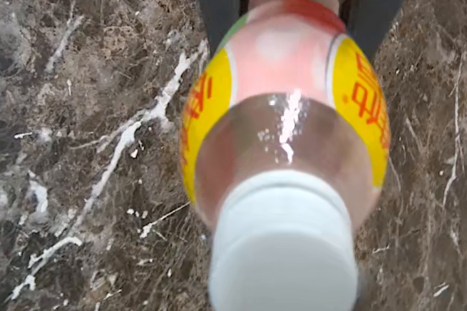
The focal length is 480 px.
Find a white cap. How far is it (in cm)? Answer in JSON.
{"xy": [286, 273], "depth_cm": 9.4}
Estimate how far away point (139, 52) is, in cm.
37.3
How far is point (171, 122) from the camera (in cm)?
37.5
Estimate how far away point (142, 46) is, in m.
0.375
